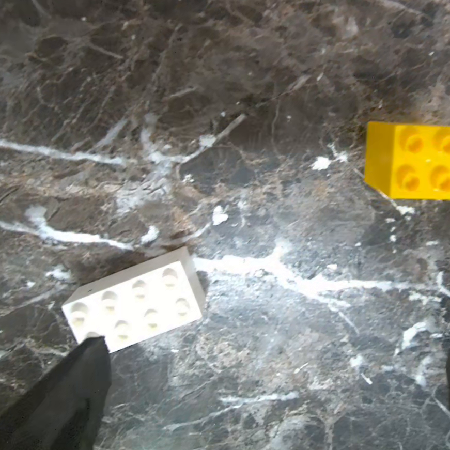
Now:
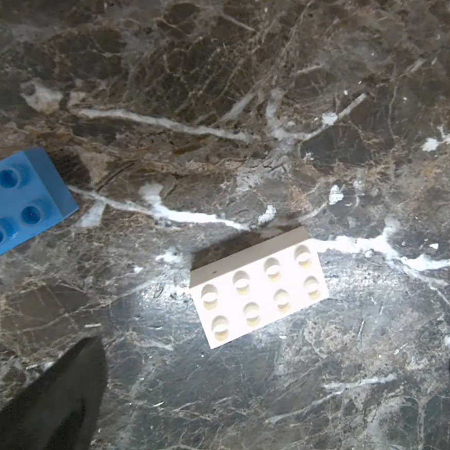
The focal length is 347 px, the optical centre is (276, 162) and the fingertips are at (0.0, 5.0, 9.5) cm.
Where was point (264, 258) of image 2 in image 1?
[132, 279]
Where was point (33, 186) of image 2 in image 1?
out of view
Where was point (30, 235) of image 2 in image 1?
out of view
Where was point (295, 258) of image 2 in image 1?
[162, 280]
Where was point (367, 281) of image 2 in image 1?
[259, 301]
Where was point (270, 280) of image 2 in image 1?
[139, 300]
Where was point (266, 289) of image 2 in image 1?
[136, 309]
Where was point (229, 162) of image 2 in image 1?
[107, 185]
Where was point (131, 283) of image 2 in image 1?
[26, 296]
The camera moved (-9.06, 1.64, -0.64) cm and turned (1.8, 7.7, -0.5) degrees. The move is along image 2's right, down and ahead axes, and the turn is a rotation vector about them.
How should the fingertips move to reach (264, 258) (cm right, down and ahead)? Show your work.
In image 1: (132, 279)
Lens distortion: small
Without the rotation = (132, 279) rotated by (-1.8, -7.7, 0.5) degrees = (70, 298)
Parallax in x = 70 - 264 = -194 px
Pixels from centre = 70 - 276 = -206 px
Depth = (focal length × move right - pixels from centre × move ahead) / parallax = (347 × (-9.06) - (-206) × (-0.64)) / (-194) = (-3143.82 - 131.84) / (-194) = -3275.66 / (-194) = 16.9 cm
Right of the camera ≈ -0.6 cm
Down from the camera ≈ 4.4 cm
From the fingertips = (right, down, depth) - fingertips = (-0.6, 4.4, 16.9) - (0.0, 5.0, 9.5) = (-0.6, -0.6, 7.4) cm
Would closing now pinch that exact spot? no
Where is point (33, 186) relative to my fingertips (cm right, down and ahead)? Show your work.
In image 1: out of view, so can't triangulate
Estimated depth ≈ 14.5 cm
Right of the camera = (x - centre x) × depth / focal length = (33 - 276) × 14.5 / 347 = -10.2 cm
Down from the camera = (y - centre y) × depth / focal length = (186 - 162) × 14.5 / 347 = 1.0 cm
From the fingertips = (right, down, depth) - fingertips = (-10.2, 1.0, 14.5) - (0.0, 5.0, 9.5) = (-10.2, -4.0, 5.0) cm
Would closing now pinch that exact spot? no
